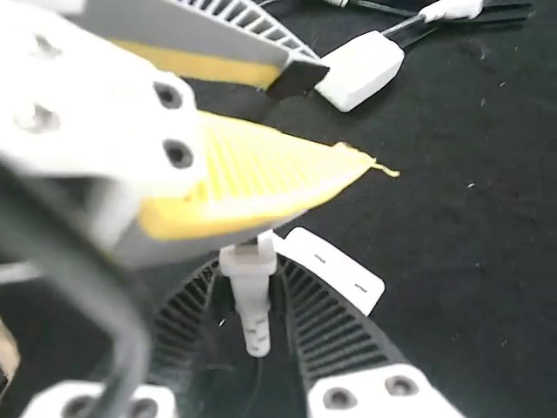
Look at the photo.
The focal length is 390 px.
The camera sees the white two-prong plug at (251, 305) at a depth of 0.12 m.
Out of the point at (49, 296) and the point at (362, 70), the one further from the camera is the point at (362, 70).
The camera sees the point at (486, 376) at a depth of 0.18 m.
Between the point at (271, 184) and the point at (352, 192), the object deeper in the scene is the point at (352, 192).
